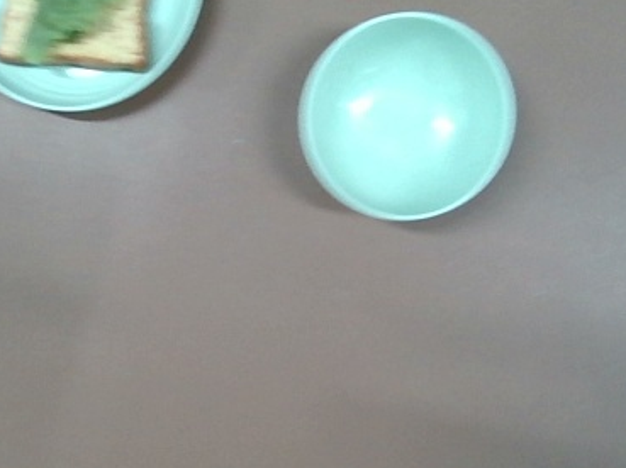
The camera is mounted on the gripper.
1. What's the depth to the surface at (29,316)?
50.4 cm
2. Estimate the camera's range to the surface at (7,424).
50.6 cm
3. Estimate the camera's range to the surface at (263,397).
50.4 cm
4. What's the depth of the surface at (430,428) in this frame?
50.4 cm
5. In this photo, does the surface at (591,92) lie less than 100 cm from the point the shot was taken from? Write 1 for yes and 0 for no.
1
